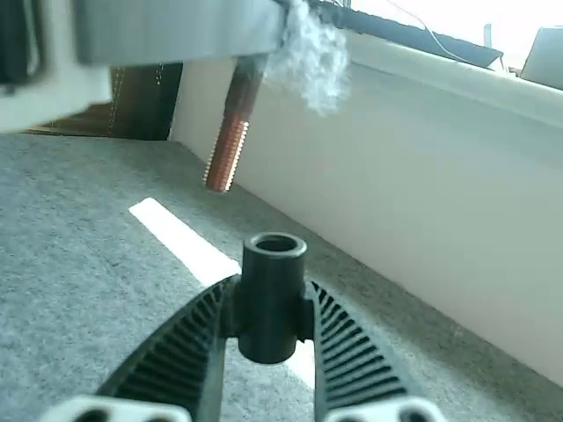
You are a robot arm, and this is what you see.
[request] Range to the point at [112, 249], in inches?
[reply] 15.6
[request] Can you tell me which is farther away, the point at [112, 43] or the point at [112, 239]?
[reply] point at [112, 239]
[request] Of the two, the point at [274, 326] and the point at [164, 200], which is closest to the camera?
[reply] point at [274, 326]
